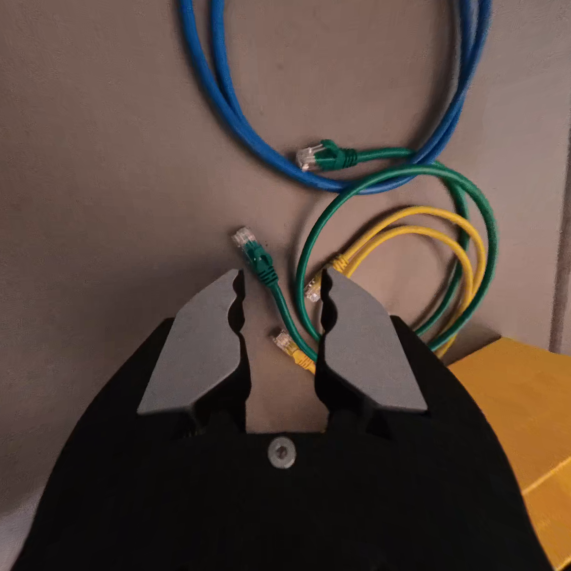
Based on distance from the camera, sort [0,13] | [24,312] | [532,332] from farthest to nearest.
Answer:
[532,332], [24,312], [0,13]

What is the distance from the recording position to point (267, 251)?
15.9cm

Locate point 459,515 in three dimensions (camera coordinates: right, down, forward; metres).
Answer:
(0.030, 0.040, 0.042)

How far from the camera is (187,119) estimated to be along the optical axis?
0.411ft

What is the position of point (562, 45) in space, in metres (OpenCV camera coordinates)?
(0.214, -0.186, 0.185)

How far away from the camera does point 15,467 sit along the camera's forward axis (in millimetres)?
148

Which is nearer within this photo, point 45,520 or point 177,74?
point 45,520

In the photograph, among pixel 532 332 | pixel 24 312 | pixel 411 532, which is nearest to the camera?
pixel 411 532

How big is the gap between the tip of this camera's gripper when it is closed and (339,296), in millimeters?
49

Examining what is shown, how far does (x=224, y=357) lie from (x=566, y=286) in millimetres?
411

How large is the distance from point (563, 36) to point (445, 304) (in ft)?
0.725

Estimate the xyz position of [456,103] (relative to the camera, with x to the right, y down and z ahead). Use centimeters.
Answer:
(11.1, -11.9, 15.6)

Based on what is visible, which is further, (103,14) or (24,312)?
(24,312)

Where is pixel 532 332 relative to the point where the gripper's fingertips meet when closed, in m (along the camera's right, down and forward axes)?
(0.302, 0.064, 0.146)

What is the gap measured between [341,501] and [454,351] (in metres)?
0.272

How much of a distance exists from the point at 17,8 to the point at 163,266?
0.117 m

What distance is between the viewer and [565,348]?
32.9 centimetres

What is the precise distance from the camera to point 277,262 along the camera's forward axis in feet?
0.537

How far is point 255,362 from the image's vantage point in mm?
181

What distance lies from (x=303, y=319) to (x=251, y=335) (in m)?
0.039

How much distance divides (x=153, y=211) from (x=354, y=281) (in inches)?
5.68

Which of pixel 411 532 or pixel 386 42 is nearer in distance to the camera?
pixel 411 532

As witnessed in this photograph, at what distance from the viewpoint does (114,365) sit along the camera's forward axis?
0.149m

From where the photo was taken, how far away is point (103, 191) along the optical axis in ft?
0.403

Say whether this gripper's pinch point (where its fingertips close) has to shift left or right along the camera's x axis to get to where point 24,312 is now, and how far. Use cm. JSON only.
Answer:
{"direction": "left", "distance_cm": 13.7}

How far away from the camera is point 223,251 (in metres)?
0.150

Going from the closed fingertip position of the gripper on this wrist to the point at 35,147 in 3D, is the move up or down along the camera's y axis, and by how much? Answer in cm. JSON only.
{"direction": "up", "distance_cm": 5.7}
